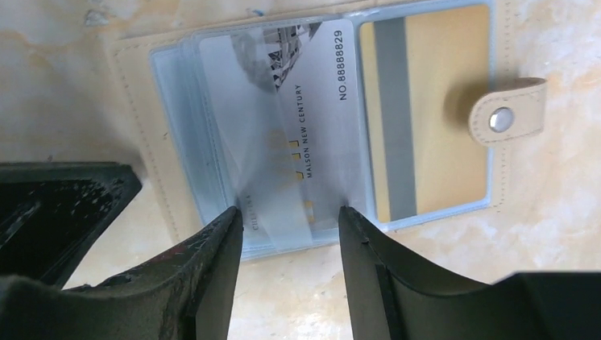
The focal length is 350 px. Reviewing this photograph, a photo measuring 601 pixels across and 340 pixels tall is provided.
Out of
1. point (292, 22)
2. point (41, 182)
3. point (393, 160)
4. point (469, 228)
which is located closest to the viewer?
point (41, 182)

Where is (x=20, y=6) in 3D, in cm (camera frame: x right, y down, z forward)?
(-9.9, -5.7, 12.1)

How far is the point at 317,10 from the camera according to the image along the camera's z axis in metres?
0.13

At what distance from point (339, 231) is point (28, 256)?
0.362 ft

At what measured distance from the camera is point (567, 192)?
179 millimetres

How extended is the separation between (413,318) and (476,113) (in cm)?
11.6

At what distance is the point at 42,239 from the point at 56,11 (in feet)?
0.26

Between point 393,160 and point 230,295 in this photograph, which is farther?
point 393,160

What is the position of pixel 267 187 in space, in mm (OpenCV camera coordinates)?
(-14, 7, 148)

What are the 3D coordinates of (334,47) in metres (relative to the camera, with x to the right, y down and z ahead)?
(0.013, -0.048, 0.135)

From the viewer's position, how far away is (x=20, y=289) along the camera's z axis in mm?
34

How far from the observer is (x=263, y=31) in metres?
0.13

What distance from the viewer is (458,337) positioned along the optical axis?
0.05 m

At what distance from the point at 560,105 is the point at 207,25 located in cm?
16.3

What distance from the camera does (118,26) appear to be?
12.7 cm

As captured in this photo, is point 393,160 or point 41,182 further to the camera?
point 393,160

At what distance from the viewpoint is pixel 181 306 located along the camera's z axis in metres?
0.07

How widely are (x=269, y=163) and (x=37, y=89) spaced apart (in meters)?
0.09

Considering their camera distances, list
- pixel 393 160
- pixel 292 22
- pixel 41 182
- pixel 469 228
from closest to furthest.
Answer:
pixel 41 182, pixel 292 22, pixel 393 160, pixel 469 228

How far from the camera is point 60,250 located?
116mm

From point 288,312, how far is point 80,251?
0.10 metres

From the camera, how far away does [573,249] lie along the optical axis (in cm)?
19.2
